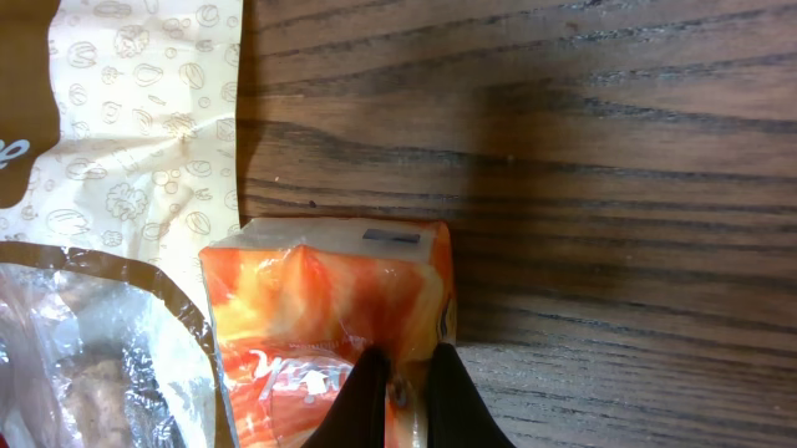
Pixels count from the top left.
Operator: The brown header @ <29, 111> — how much sideways and how much up or down to line up, in cm? Roughly is fine. Positive means right and down.
Robot: (-9, -5)
Operator: Determine the axial distance between the fingertips and the brown header @ <29, 111>. Measure in cm. Roughly is fine.
Robot: 3
